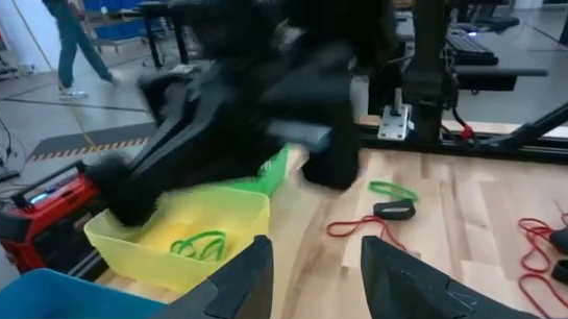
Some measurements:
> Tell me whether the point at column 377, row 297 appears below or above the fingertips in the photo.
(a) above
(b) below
b
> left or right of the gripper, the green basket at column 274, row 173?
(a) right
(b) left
b
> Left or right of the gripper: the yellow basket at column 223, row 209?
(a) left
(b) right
a
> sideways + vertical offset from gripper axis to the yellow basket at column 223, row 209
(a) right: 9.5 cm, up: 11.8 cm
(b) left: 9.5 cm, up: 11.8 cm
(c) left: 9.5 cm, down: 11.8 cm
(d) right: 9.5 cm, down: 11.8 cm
c
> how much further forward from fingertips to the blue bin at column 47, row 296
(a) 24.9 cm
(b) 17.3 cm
b
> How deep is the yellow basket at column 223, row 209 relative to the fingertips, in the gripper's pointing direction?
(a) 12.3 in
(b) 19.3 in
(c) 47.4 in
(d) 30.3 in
a
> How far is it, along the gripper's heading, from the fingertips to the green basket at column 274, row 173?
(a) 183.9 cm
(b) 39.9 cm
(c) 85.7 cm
b
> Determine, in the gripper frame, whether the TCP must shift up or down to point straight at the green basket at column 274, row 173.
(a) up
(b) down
b
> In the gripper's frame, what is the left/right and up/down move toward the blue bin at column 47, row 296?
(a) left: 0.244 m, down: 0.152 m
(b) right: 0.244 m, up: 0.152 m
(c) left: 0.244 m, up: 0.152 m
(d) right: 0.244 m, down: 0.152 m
a
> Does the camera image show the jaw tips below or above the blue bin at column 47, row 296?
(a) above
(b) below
a
